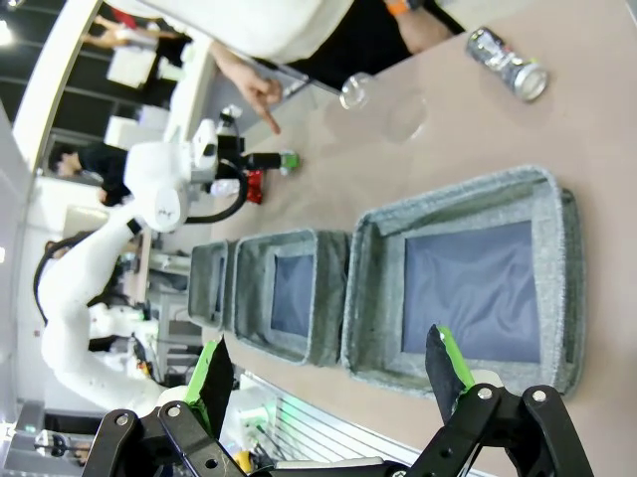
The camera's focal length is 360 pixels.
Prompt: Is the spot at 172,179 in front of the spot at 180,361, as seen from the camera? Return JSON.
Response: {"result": true}

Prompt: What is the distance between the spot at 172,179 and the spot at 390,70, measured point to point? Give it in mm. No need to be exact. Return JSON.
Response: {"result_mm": 445}

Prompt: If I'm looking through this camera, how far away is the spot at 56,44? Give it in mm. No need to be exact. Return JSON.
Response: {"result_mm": 3989}

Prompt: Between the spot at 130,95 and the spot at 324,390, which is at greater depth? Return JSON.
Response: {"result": "spot at 130,95"}

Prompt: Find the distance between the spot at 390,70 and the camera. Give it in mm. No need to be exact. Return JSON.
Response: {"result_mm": 574}

